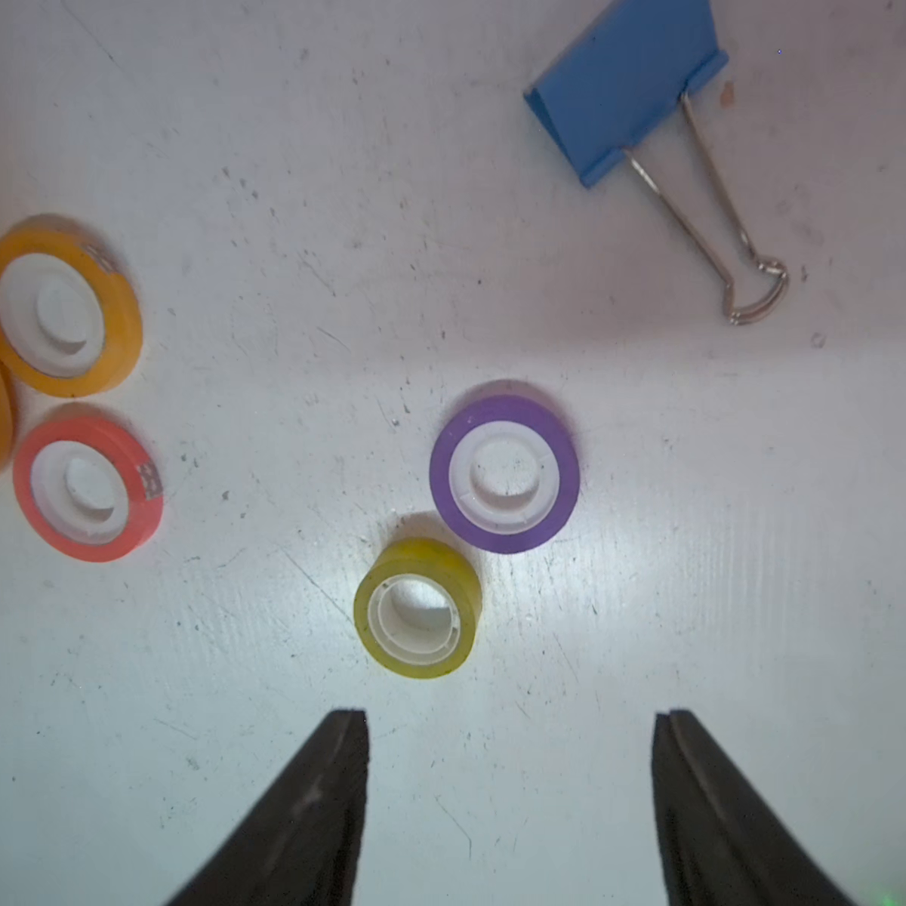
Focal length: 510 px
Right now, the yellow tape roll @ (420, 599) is 12.1 cm from the gripper tips.
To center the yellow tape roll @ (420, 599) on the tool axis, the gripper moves 4.5 cm left and 5.5 cm down.
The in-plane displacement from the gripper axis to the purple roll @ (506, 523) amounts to 0.9 cm left and 2.2 cm down.
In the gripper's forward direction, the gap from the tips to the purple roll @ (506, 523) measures 10.0 cm.
